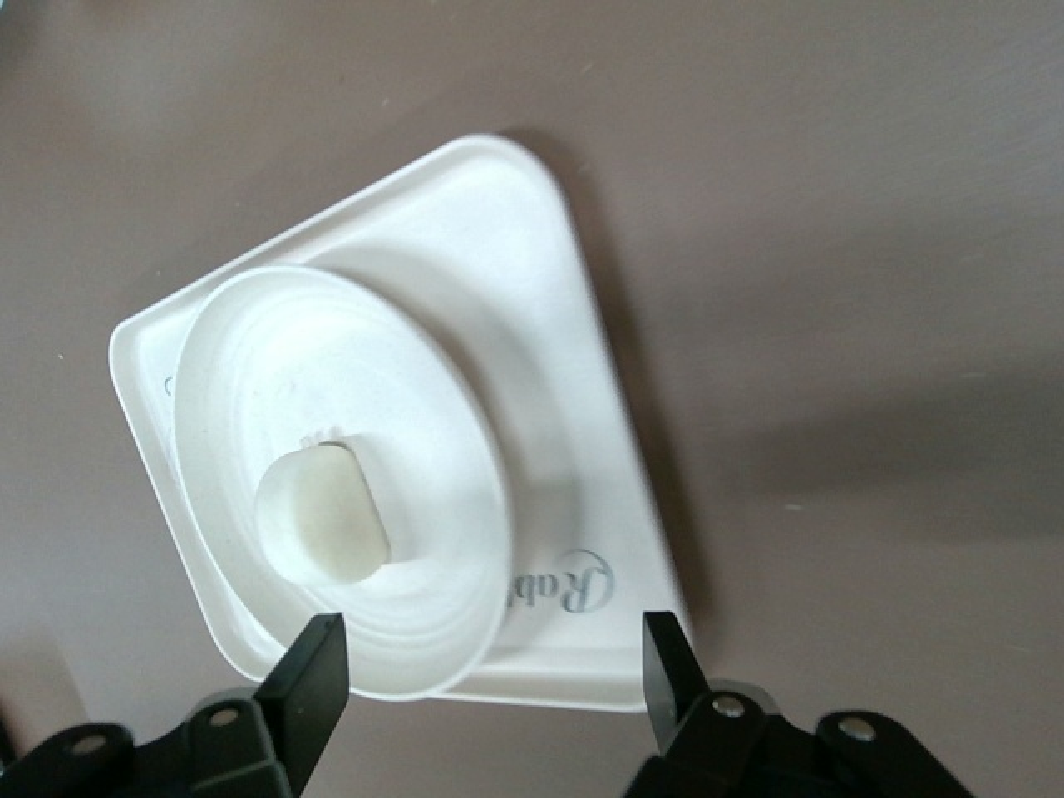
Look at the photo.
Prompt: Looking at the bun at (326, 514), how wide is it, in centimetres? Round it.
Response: Looks like 5 cm.

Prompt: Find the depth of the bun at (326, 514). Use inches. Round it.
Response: The depth is 11 in.

